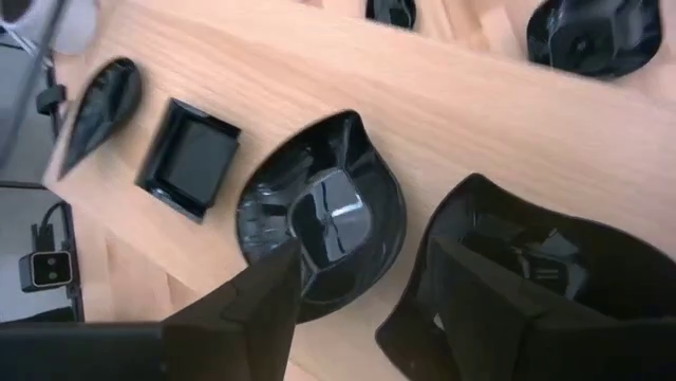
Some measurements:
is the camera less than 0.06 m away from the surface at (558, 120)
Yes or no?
no
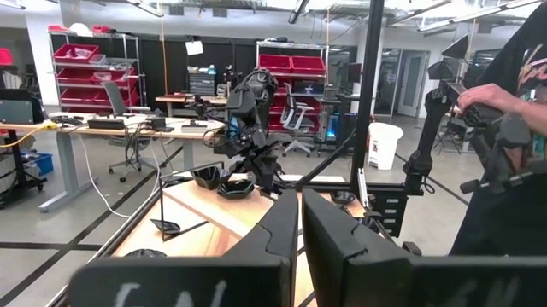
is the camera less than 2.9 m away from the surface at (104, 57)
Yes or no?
no
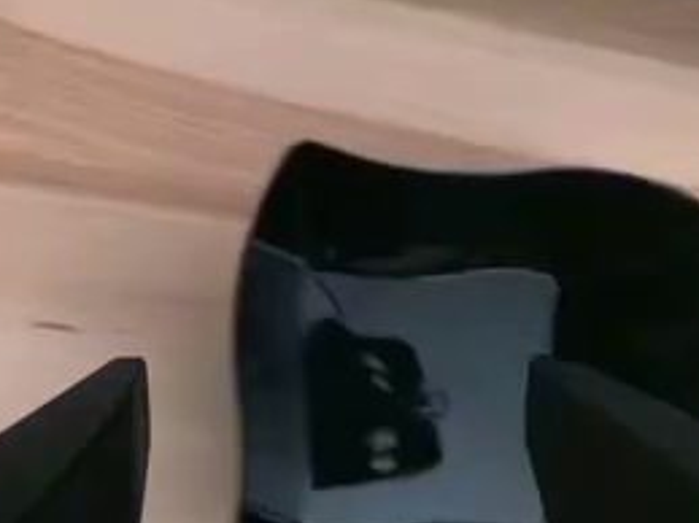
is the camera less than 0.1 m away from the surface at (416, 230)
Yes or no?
no
